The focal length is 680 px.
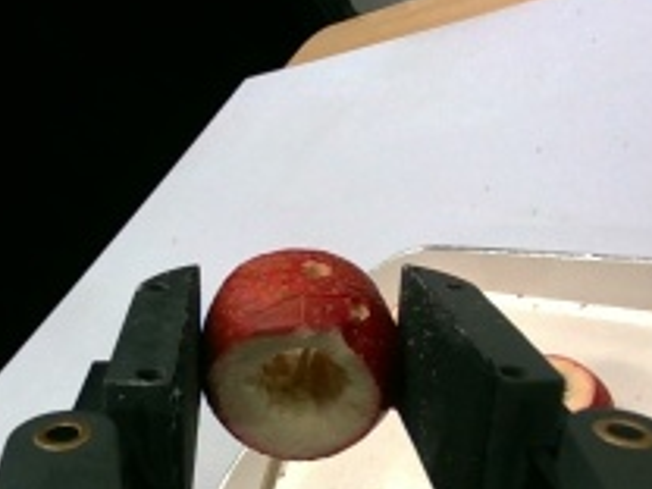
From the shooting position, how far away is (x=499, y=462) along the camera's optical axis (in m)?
0.076

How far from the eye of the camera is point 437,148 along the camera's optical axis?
0.377 m

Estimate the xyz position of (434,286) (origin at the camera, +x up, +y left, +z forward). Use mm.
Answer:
(-6, -14, 96)

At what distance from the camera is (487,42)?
42.7 centimetres

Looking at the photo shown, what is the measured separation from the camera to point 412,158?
0.384 m

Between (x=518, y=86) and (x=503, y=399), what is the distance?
32.4 centimetres

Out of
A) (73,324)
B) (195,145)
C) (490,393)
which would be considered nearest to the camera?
(490,393)

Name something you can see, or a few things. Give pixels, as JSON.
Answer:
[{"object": "cored red fruit", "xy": [299, 358]}]

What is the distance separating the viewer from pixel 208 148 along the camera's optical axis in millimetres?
594

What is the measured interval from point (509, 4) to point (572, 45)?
11.8 cm

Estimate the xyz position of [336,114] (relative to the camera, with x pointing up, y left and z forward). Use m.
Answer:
(0.090, -0.006, 0.482)

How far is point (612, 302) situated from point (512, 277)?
0.037 m

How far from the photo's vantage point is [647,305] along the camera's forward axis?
230 millimetres

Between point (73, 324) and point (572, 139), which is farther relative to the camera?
point (73, 324)

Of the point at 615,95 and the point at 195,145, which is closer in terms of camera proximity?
the point at 615,95

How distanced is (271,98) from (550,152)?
0.312m

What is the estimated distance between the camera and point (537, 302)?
0.847ft

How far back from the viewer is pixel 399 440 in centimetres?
24.7
